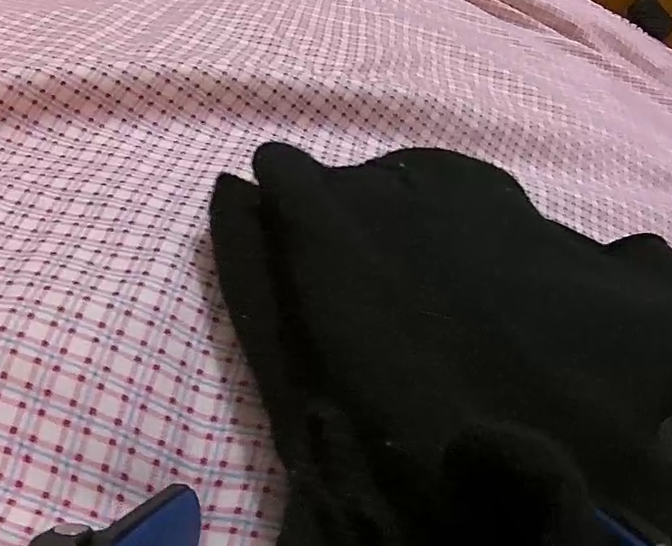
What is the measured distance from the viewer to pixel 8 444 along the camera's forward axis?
130 mm

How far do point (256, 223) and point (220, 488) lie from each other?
0.297 feet

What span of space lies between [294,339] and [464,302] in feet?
0.189

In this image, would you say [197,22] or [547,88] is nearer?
[197,22]

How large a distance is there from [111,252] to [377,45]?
31.2 centimetres

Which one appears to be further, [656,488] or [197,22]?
[197,22]

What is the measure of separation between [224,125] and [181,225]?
0.082m

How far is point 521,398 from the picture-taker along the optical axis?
17.3 centimetres

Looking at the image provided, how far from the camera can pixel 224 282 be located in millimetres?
183

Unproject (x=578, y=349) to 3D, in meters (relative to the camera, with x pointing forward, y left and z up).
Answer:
(0.196, -0.083, -0.025)

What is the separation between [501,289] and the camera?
0.675ft

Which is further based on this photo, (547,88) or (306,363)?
(547,88)

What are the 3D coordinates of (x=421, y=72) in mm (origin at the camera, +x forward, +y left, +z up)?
(407, -57, 141)

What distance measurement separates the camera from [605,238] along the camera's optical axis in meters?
0.328

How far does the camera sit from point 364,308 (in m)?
0.173

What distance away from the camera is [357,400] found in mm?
152

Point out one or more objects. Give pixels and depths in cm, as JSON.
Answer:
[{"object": "black garment", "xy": [467, 298], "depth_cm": 19.4}]

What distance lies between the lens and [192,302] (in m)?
0.185
